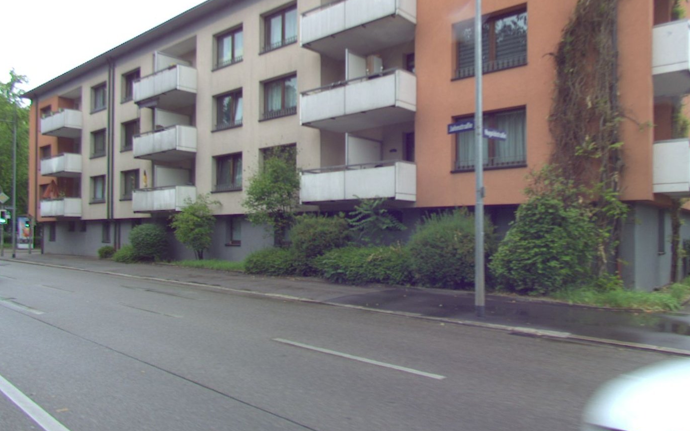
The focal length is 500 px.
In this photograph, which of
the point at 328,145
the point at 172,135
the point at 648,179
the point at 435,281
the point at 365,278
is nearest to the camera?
the point at 648,179

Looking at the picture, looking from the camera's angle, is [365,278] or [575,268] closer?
[575,268]

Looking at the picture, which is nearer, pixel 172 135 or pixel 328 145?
pixel 328 145

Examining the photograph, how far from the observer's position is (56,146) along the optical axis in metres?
37.1

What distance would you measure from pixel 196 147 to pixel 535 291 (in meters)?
18.0

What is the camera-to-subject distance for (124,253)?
26773 millimetres

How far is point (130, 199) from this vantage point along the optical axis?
29.7 m

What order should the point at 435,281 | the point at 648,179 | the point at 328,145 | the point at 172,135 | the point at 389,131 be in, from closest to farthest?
1. the point at 648,179
2. the point at 435,281
3. the point at 389,131
4. the point at 328,145
5. the point at 172,135

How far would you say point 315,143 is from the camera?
1887 cm

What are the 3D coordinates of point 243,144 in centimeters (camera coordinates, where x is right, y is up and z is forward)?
(-431, 296, 2204)

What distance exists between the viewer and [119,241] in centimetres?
3086

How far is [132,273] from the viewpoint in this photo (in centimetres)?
2141

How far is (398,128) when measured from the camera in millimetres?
17511

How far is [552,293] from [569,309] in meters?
0.71

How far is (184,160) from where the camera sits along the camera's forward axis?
27.1 meters

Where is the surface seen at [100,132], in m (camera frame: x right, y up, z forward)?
(-15.12, 4.98, 32.72)

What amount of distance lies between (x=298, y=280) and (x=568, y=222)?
9.09 metres

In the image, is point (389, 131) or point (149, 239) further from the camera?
point (149, 239)

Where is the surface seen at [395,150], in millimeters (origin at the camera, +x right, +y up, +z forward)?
(1784, 2208, 17586)

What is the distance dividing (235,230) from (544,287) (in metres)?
16.0

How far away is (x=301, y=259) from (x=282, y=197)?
2.67 m

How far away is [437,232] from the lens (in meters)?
12.9

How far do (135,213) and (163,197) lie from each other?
321 cm
